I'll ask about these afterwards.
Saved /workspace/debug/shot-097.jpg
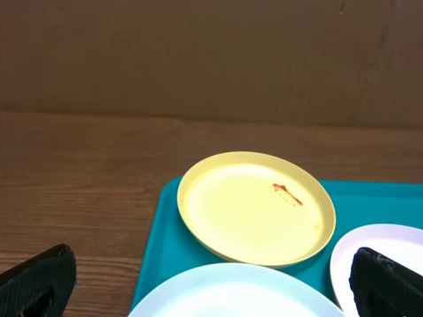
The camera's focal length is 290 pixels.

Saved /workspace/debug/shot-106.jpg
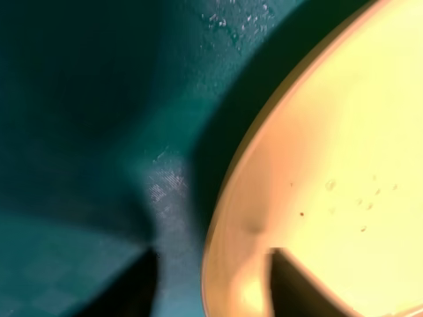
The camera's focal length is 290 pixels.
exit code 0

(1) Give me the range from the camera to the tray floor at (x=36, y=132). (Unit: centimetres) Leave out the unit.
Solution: 7.6
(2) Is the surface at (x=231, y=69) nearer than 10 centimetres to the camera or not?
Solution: Yep
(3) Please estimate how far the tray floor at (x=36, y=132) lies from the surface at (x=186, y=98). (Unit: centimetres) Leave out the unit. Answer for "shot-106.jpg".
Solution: 4.1
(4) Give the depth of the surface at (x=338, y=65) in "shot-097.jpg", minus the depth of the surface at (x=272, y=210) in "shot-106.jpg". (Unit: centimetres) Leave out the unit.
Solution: 46.7
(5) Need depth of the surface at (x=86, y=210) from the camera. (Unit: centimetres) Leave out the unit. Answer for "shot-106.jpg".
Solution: 9.1
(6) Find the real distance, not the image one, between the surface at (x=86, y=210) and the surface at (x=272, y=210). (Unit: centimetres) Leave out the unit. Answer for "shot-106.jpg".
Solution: 6.0
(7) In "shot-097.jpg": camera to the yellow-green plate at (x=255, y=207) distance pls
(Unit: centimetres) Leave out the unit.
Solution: 36.3
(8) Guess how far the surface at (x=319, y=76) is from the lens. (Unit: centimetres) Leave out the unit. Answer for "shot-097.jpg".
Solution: 57.5
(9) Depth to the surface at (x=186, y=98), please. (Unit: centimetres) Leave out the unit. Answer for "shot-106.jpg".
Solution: 7.9
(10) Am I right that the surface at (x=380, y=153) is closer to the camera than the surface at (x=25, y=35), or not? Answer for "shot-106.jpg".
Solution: Nope
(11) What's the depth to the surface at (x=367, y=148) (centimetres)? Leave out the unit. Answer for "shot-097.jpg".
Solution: 53.9
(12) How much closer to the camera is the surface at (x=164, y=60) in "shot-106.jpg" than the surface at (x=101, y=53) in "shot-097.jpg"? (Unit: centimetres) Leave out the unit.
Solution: 48.3
